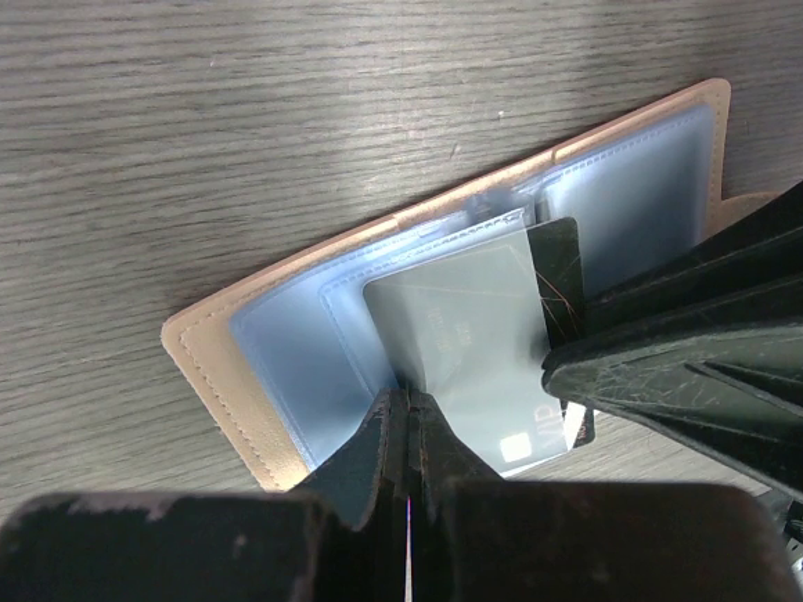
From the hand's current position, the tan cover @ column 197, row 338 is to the left.
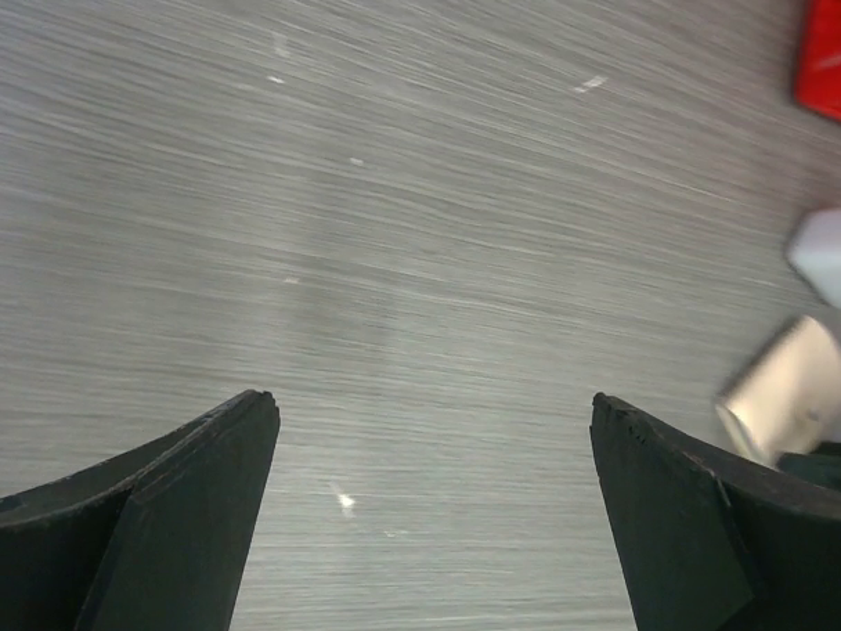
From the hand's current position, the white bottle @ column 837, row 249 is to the right.
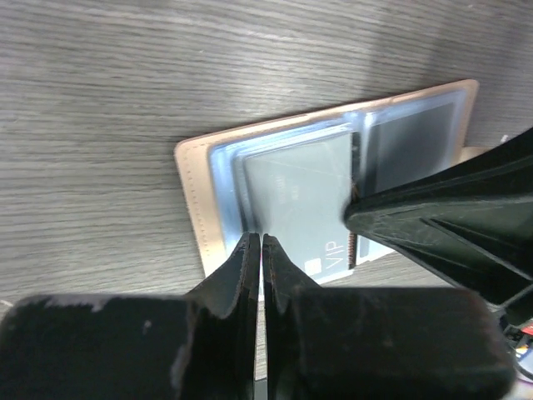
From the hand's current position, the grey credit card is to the right.
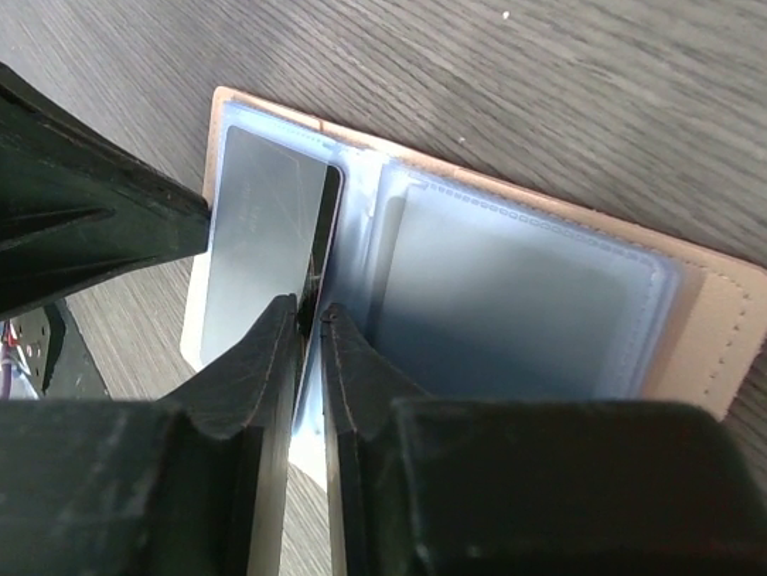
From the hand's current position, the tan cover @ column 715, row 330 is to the right.
